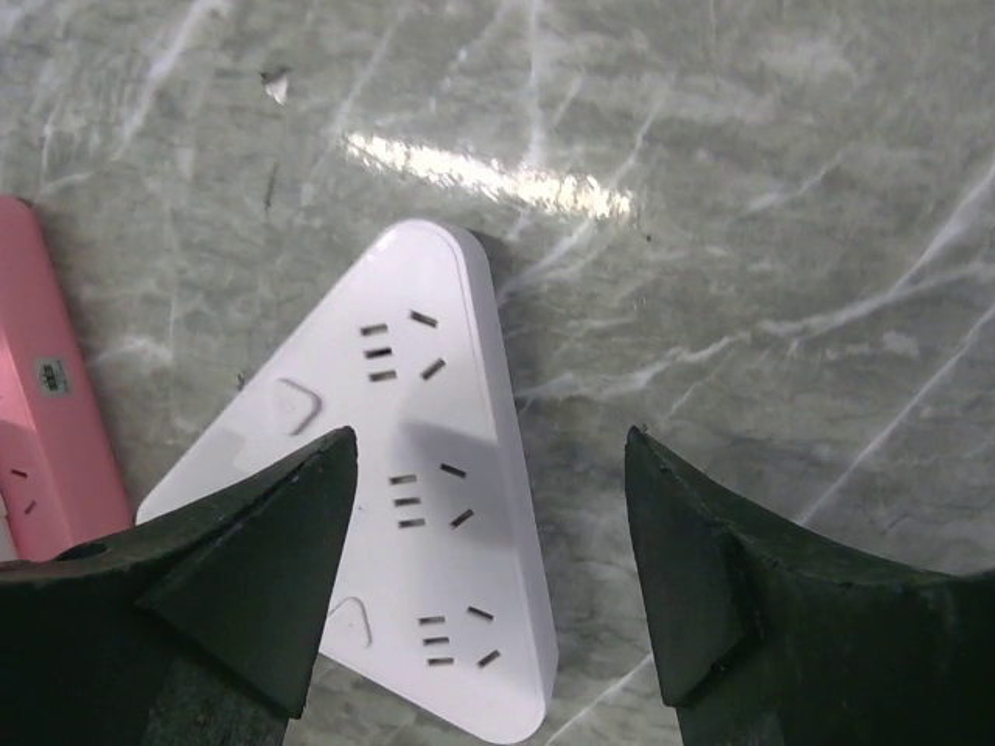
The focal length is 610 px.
[request] What is the forward (approach-axis) distance from the jaw tips to the pink power strip, in cm? Reply in plain English.
[reply] 3 centimeters from the fingertips.
[request] For the next grasp on the pink power strip, shift left or shift right? Reply in plain English.
[reply] For the pink power strip, it's left.
